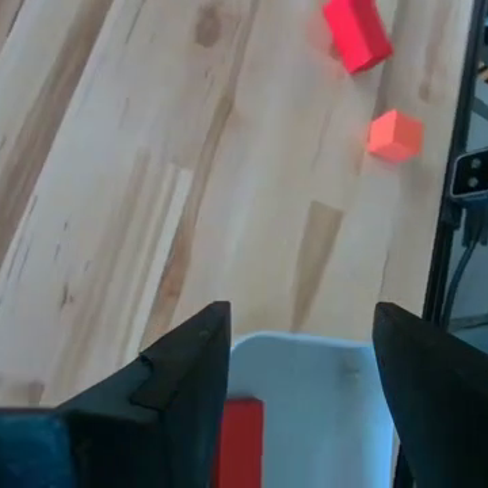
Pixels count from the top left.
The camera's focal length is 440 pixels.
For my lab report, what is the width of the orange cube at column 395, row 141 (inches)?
1.7 inches
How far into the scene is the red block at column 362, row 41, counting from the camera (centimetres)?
35.3 centimetres
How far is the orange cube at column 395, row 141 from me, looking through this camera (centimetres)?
35.4 centimetres
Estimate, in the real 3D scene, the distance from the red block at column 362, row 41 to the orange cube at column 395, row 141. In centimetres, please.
8.5 centimetres
